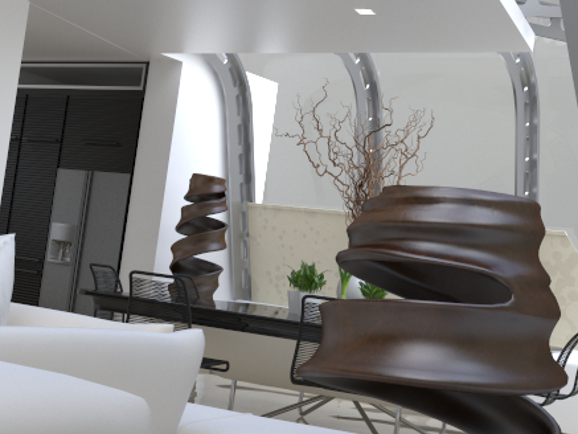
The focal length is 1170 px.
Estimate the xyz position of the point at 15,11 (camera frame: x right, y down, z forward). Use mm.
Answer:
(-2141, -1607, 9164)

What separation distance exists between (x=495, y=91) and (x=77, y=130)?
166 inches

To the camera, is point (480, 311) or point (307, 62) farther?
point (307, 62)

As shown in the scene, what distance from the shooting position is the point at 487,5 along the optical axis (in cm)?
761

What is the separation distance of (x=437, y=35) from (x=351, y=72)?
2034mm

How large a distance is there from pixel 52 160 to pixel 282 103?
2.43 m

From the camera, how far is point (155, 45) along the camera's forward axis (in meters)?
10.5

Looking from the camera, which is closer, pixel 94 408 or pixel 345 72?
pixel 94 408

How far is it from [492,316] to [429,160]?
8.15m

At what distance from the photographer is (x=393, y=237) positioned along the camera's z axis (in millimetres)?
2774

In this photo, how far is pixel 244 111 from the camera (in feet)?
38.8

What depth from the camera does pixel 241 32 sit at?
9.42 metres

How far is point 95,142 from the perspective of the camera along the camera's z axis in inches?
455

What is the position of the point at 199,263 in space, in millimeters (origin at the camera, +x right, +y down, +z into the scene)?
(-826, 432, 10741)

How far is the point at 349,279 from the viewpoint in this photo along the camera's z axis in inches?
311

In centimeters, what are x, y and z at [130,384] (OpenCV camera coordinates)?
(-23, 25, 171)

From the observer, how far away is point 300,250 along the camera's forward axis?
11.6 m

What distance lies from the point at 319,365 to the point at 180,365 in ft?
3.04

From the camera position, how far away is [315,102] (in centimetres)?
1134

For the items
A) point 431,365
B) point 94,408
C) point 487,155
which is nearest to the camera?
point 94,408

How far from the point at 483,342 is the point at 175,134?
28.3 feet

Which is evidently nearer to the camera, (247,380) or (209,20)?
(247,380)

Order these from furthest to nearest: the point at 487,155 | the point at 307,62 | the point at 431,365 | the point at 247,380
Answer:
the point at 307,62
the point at 487,155
the point at 247,380
the point at 431,365
